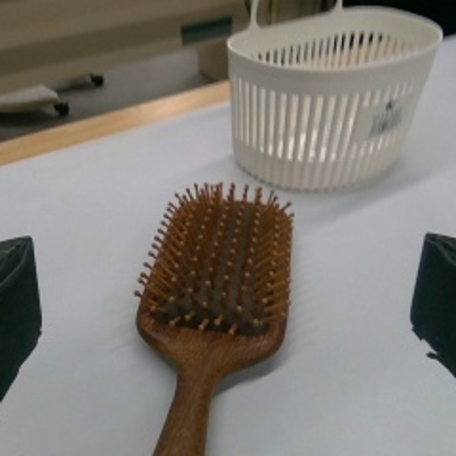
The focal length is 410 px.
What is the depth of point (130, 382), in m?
0.215
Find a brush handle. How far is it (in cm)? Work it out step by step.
Pixel: (183, 436)
Edge pixels: (169, 408), (208, 416)
Apparent size = sqrt((208 - 169)**2 + (416 - 408)**2) = 40 px
Real size ~ 1.8 cm
Distance = focal length * real size / apparent size = 410 * 1.8 / 40 = 18.4 cm
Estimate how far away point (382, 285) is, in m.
0.251
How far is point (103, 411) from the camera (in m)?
0.204
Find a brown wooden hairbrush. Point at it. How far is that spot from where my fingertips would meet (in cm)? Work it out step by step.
Where the fingertips would meet: pixel (218, 255), depth ~ 11.4 cm
Brown wooden hairbrush: pixel (213, 295), depth ~ 22.3 cm
Ahead = object depth - fingertip depth = 22.3 - 11.4 = 10.9 cm
Right of the fingertips ~ 0.7 cm
Down from the fingertips ~ 2.9 cm
Total distance = sqrt(ahead**2 + right**2 + down**2) = sqrt(10.9**2 + 0.7**2 + 2.9**2) = 11.3 cm
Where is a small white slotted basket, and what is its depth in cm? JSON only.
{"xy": [329, 71], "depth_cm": 25.8}
